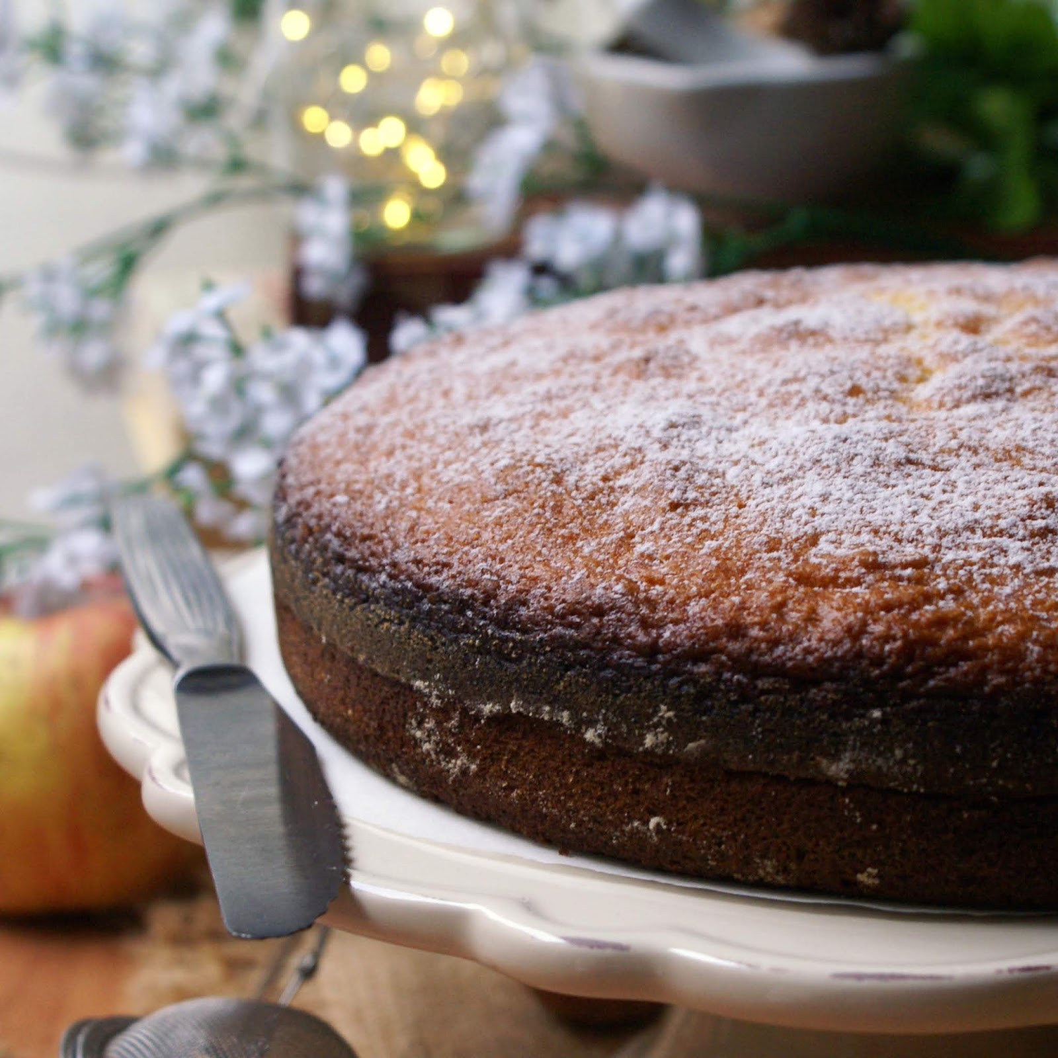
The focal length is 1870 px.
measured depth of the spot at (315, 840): 54 centimeters
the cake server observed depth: 58 centimeters
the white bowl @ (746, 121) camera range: 92 centimeters
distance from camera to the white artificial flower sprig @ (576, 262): 85 centimeters
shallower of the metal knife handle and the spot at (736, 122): The metal knife handle
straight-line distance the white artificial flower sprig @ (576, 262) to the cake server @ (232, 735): 35 centimeters
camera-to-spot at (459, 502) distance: 58 centimeters
